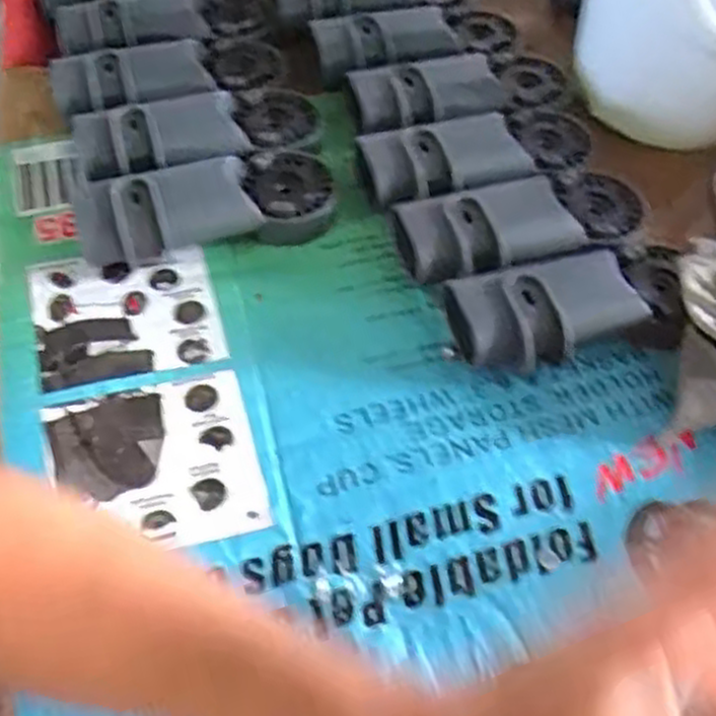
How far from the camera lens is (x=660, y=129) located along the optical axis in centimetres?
58.0

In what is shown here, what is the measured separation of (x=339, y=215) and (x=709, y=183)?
0.253 meters

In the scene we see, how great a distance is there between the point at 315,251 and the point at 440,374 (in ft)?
0.407

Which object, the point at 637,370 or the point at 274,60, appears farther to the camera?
the point at 274,60

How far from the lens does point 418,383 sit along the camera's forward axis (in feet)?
1.502

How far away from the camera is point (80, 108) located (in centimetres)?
55.6

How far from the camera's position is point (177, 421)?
0.436m

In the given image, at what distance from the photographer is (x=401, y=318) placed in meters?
0.488

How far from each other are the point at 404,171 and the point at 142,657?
1.174 ft

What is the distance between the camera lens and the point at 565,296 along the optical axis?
1.495 feet

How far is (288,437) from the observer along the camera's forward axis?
17.28 inches

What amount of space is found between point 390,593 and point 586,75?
16.43 inches

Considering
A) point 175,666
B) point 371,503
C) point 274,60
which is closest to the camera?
point 175,666

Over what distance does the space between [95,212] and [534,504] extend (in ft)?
1.017

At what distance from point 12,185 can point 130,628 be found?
37.8 centimetres

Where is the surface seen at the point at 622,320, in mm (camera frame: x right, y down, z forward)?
(149, -21, 457)

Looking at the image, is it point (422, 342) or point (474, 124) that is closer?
point (422, 342)

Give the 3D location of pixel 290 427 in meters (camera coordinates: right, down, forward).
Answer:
(-0.037, 0.038, 0.443)

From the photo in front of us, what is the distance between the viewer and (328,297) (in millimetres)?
495

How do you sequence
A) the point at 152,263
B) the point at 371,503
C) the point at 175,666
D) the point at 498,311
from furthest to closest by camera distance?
1. the point at 152,263
2. the point at 498,311
3. the point at 371,503
4. the point at 175,666

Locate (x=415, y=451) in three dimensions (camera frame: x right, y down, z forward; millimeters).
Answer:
(31, 50, 432)

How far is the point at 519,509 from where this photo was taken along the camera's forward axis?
0.414 meters

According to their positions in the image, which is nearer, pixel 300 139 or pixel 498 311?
pixel 498 311
